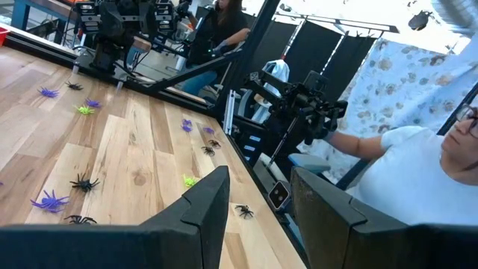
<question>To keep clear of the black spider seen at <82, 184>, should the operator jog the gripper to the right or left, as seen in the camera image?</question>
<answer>right</answer>
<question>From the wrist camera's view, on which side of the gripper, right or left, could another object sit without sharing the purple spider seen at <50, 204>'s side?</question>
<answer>right</answer>
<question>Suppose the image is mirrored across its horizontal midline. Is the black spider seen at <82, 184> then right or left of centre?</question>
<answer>left</answer>
